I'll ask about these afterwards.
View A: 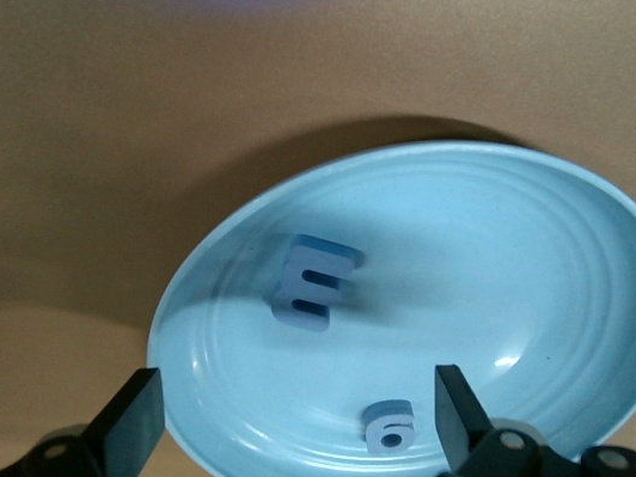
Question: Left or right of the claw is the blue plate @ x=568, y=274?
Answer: Right

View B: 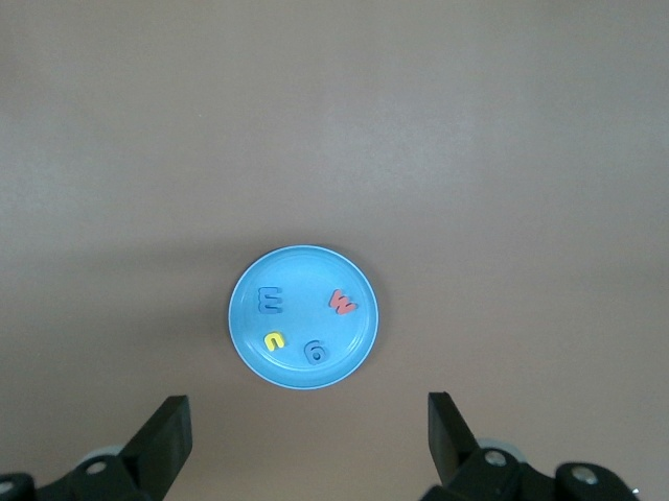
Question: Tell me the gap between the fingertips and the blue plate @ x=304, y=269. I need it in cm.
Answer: 38.3 centimetres

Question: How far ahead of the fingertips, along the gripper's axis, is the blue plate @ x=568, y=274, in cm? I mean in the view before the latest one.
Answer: 2.1 centimetres

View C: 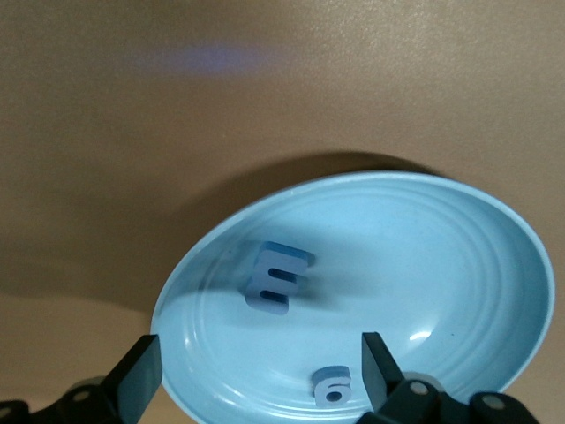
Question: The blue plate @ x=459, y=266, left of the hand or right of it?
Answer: Right

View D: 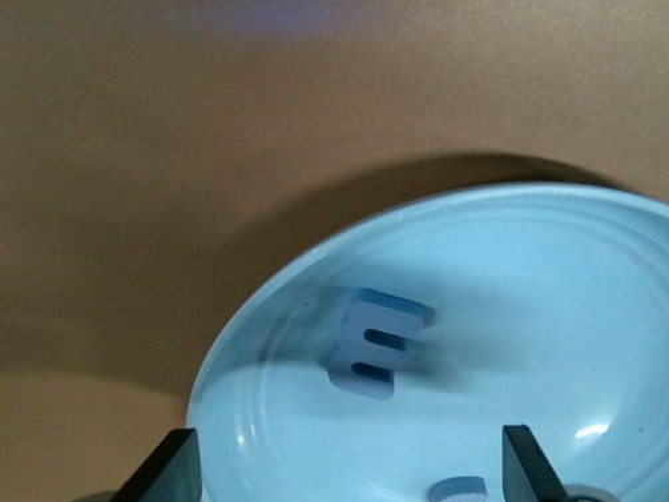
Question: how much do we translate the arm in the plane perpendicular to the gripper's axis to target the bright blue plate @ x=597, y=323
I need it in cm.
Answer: Right by 8.3 centimetres / up by 3.2 centimetres

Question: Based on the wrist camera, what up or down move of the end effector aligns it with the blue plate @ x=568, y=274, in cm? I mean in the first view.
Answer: Up by 3.0 centimetres

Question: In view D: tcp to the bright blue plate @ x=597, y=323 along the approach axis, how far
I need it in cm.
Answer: 1.4 centimetres

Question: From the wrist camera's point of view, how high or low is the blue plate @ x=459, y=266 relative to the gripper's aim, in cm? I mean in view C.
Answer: Up by 3.1 centimetres

